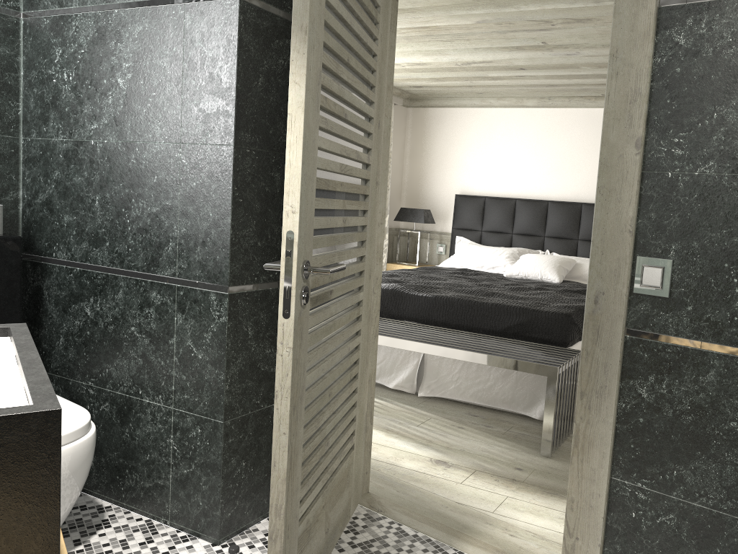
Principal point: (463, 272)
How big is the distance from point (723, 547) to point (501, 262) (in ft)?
16.4

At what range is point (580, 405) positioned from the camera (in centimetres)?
232

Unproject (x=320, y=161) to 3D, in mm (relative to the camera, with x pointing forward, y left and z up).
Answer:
(2045, 464, 358)

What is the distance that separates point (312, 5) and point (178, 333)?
1.49 meters

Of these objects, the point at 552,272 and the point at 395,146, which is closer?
the point at 552,272

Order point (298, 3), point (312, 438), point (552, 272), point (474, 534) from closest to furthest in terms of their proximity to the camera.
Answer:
point (298, 3)
point (312, 438)
point (474, 534)
point (552, 272)

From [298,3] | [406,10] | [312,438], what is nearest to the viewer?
[298,3]

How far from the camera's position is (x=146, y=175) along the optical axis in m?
2.64

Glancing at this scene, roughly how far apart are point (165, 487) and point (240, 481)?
34 cm

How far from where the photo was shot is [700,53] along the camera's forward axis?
6.72 ft

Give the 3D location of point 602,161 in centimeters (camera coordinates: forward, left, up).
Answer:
(224, -49, 39)

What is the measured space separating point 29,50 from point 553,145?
5375mm

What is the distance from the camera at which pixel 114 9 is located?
267cm

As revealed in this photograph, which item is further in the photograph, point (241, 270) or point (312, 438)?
point (241, 270)

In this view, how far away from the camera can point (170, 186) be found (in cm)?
259

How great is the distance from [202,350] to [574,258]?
4.80 metres

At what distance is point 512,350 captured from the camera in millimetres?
4104

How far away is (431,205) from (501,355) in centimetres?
434

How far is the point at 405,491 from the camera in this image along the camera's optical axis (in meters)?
3.21

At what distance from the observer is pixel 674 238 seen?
2.12m

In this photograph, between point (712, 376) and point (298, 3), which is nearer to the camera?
point (298, 3)

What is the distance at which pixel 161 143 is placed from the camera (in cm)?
259

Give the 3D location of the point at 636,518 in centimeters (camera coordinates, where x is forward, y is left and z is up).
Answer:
(223, -61, -87)
